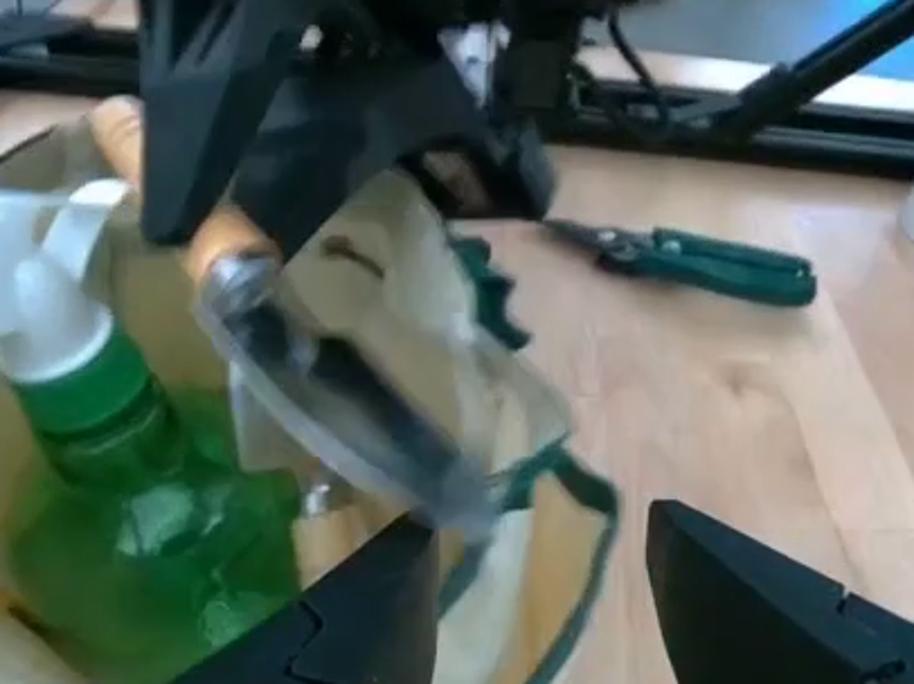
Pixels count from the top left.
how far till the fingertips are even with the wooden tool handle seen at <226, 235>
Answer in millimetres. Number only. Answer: 42
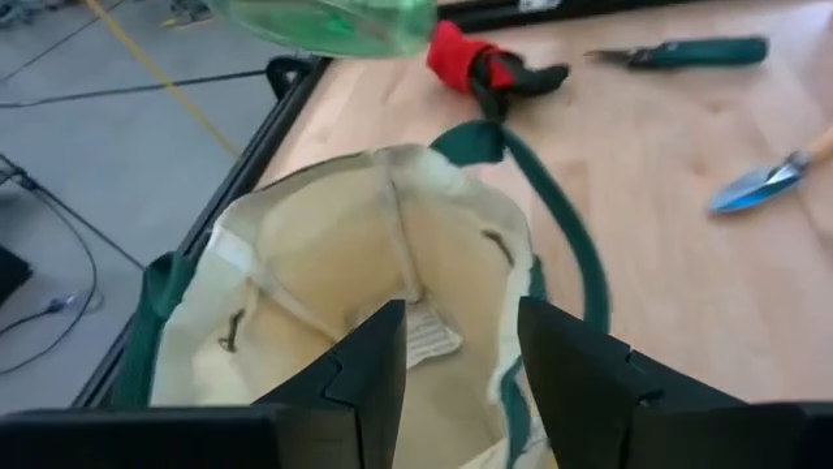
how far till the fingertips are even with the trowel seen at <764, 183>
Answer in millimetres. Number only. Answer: 210
